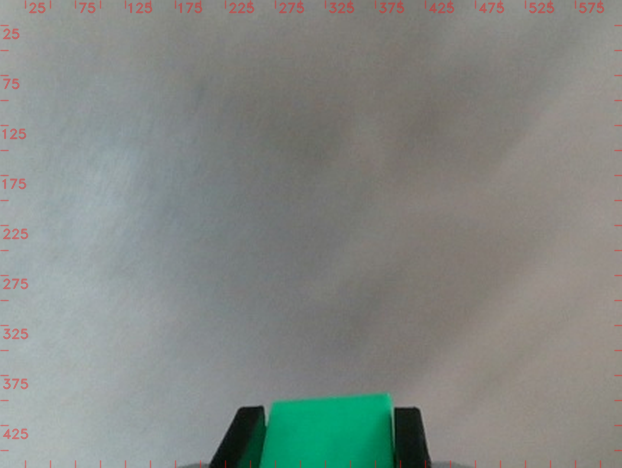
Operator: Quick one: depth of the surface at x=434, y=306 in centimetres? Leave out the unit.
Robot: 27.5
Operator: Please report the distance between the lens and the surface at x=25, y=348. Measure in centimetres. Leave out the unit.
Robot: 29.0
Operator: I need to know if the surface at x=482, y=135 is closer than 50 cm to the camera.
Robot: yes
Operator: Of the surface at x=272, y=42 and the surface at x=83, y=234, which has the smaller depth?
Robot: surface at x=272, y=42
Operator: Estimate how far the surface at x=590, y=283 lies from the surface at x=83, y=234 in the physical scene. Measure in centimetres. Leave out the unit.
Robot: 23.9
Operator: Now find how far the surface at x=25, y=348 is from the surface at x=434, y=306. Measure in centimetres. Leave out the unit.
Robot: 20.4
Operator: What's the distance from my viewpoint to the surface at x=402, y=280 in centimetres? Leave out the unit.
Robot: 26.6
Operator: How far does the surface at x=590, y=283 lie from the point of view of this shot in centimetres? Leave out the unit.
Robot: 26.7
